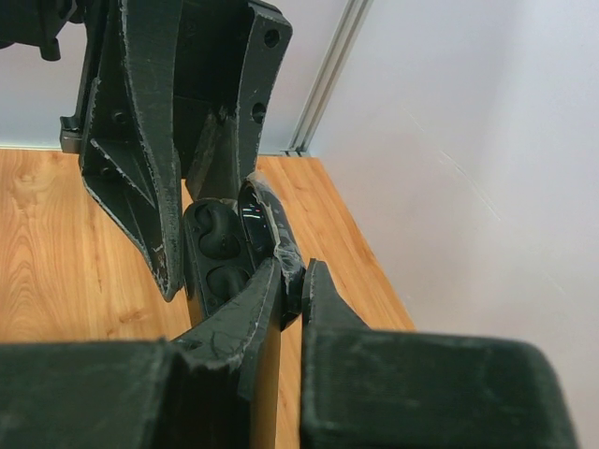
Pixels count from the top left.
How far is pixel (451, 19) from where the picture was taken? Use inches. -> 22.4
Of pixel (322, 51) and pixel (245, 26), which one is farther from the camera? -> pixel (322, 51)
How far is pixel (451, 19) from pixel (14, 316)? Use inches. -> 27.0
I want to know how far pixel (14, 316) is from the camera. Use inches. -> 18.2
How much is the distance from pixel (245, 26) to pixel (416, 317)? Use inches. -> 22.9
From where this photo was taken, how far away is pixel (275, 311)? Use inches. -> 4.0
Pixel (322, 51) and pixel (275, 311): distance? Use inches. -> 30.2
